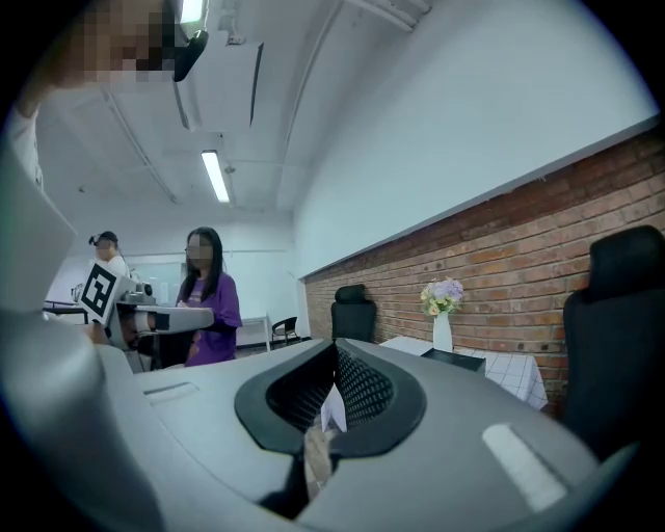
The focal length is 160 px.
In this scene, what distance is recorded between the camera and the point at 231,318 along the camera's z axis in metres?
0.701

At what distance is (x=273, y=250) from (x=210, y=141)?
240.9cm

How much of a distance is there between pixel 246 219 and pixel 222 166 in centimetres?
158.5

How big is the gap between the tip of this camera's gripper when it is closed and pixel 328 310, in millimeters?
2200

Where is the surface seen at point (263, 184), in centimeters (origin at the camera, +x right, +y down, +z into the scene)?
(-137.7, -156.9, 272.7)

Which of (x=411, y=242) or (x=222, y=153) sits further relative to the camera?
(x=222, y=153)

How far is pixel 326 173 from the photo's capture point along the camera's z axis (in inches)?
69.07

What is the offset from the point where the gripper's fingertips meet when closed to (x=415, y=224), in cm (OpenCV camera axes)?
(43.1, -26.0, 64.6)

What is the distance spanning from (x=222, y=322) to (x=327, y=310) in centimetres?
170.5

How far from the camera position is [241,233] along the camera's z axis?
3.246 metres

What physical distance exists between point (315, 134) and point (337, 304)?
7.212 ft

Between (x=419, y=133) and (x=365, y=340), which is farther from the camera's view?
(x=365, y=340)

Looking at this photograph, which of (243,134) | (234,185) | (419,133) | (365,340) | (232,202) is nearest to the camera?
(419,133)

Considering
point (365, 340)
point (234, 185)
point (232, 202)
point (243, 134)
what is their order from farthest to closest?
point (232, 202) → point (234, 185) → point (243, 134) → point (365, 340)

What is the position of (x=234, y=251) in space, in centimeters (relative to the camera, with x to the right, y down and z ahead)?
(-219.5, -27.7, 312.0)

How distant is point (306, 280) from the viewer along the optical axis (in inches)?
129.34

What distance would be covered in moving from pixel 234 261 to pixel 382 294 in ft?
10.506

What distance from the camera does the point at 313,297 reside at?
9.451ft

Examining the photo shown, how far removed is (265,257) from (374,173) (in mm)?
2997

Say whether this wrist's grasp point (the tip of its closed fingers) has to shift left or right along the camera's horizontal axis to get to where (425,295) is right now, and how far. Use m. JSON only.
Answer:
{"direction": "right", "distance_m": 0.432}

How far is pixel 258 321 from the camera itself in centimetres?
290.6

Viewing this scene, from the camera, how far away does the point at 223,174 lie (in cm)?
192.5

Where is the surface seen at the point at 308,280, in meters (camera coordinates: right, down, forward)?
(-0.524, 0.316, 3.151)

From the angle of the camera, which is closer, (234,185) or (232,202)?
(234,185)

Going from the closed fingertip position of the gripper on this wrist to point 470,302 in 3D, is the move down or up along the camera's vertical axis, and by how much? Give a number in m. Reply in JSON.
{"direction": "down", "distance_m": 0.132}

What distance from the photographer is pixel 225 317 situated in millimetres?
688

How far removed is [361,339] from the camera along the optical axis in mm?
1244
